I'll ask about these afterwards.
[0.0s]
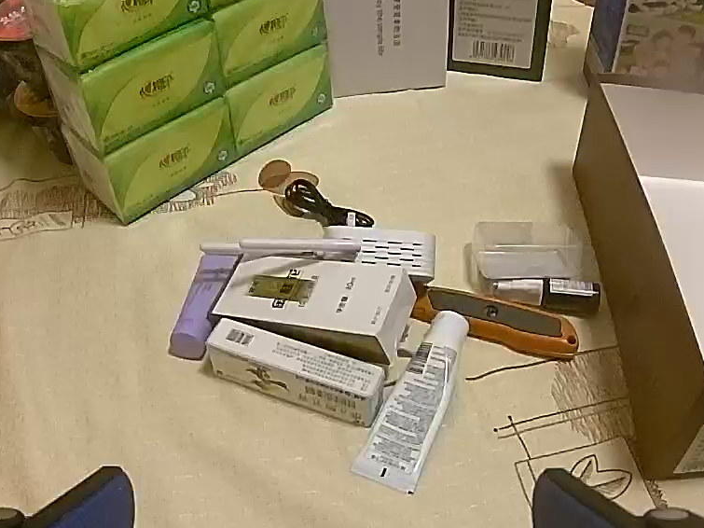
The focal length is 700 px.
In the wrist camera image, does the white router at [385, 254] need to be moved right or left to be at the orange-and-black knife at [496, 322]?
right
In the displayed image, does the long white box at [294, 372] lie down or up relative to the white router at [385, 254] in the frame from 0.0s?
down
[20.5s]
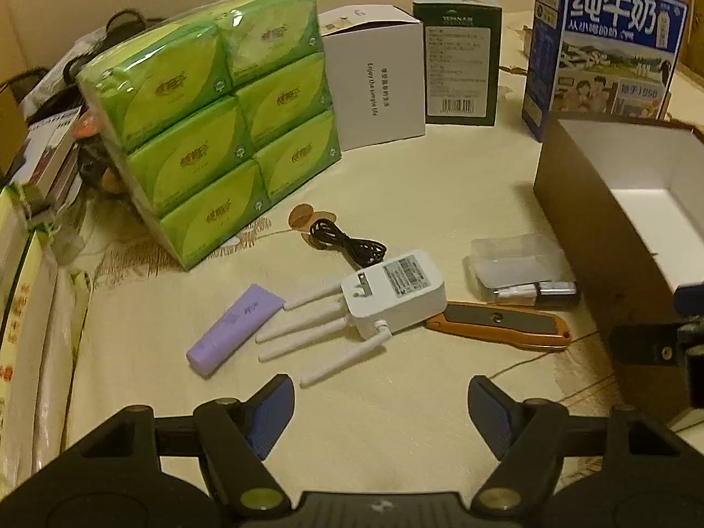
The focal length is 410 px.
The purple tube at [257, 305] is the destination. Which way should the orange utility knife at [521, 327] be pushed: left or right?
left
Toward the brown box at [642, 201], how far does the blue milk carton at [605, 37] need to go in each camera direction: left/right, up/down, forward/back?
right 49 mm / down 230 mm / forward 47 mm
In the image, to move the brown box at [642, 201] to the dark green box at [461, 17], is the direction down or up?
up
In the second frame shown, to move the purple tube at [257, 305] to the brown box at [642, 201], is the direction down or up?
up
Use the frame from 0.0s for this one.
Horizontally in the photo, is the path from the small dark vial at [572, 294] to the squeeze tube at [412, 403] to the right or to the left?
left
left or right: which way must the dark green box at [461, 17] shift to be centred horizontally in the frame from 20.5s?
left
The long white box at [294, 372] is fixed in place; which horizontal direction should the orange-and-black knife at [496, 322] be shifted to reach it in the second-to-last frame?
left
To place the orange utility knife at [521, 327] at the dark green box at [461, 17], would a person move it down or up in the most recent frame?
up
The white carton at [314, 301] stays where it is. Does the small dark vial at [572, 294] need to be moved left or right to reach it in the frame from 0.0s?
left
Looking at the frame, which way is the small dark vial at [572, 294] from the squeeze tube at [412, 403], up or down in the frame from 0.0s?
up
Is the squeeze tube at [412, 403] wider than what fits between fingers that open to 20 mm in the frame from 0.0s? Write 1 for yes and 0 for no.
1
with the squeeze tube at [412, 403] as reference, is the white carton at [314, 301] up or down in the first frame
up
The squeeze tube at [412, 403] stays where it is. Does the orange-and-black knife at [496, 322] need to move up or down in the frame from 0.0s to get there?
down
